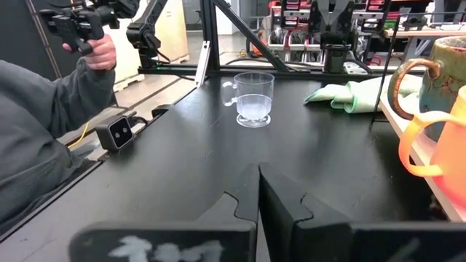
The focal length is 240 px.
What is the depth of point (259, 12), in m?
4.30
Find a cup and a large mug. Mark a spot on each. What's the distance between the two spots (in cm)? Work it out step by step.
Cup: at (248, 92), depth ~ 41.0 cm
Large mug: at (444, 79), depth ~ 24.6 cm
Gap in the image plane ~ 19.7 cm
Depth gap = 41.0 - 24.6 = 16.4 cm
Total distance = sqrt(gap in the image plane**2 + depth gap**2) = sqrt(19.7**2 + 16.4**2) = 25.6 cm
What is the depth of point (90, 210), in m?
0.28
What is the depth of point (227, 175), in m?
0.32
